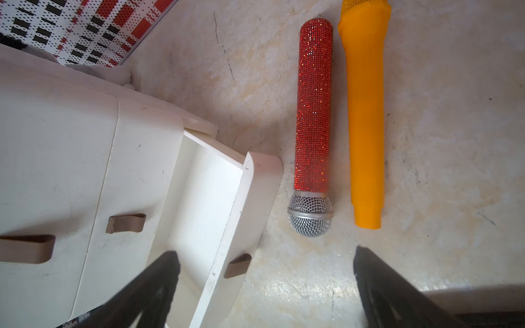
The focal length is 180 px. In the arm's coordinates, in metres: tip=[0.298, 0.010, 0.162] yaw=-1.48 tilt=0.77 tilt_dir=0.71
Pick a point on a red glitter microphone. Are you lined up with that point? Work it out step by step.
Red glitter microphone: pixel (310, 211)
Going straight down, the gripper lands at: (317, 227)
Offset right in the picture ~ -0.007 m
Offset up in the picture ~ 0.016 m
Picture right, in the arm's axes = (cos(yaw), sin(yaw)) = (cos(-1.48), sin(-1.48)) = (0.091, -0.996)
Picture up, in the arm's axes = (-sin(yaw), cos(yaw)) = (0.996, 0.091)
Move = offset right * picture right + offset up * picture up = -0.007 * (0.091, -0.996) + 0.016 * (0.996, 0.091) = (0.015, 0.008) m
Goal = tip + move = (0.298, 0.010) + (0.015, 0.008) = (0.313, 0.018) m
Length of the move = sqrt(0.015**2 + 0.008**2) = 0.017 m
Lined up (within 0.02 m)? 0.017 < 0.02, so yes
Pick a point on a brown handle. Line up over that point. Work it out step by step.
Brown handle: pixel (130, 222)
Going straight down, the gripper lands at: (317, 227)
Offset right in the picture ~ -0.196 m
Offset up in the picture ~ 0.000 m
Picture right, in the arm's axes = (cos(yaw), sin(yaw)) = (cos(-1.48), sin(-1.48)) = (0.091, -0.996)
Picture up, in the arm's axes = (-sin(yaw), cos(yaw)) = (0.996, 0.091)
Move = offset right * picture right + offset up * picture up = -0.196 * (0.091, -0.996) + 0.000 * (0.996, 0.091) = (-0.018, 0.195) m
Goal = tip + move = (0.298, 0.010) + (-0.018, 0.195) = (0.280, 0.205) m
Length of the move = sqrt((-0.018)**2 + 0.195**2) = 0.196 m
Lined up before the move (within 0.02 m)? 0.196 >= 0.02, so no
